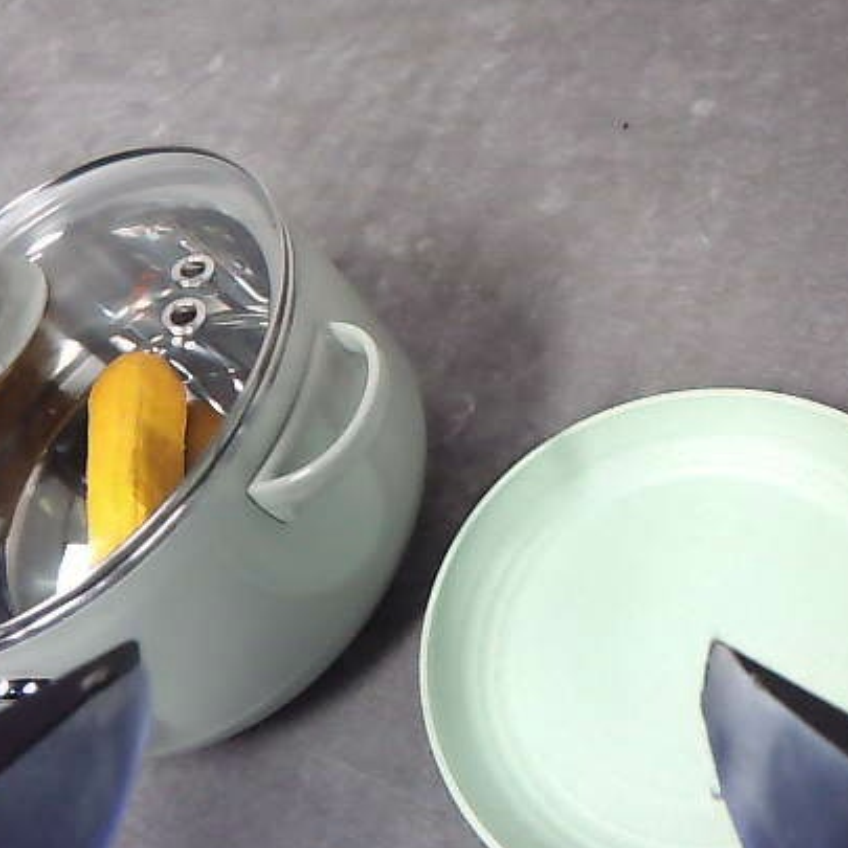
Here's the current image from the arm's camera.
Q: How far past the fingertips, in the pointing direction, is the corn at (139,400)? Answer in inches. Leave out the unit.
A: 12
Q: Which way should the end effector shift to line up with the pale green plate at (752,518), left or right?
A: right
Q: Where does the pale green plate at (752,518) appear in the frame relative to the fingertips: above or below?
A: above
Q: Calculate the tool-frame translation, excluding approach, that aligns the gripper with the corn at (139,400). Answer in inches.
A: 5 left and 2 down
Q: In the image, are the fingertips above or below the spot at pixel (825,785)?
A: above
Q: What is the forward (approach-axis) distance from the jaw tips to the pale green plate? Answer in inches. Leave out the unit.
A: 9
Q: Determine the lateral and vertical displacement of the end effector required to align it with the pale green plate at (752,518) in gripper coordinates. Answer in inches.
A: 5 right and 3 down
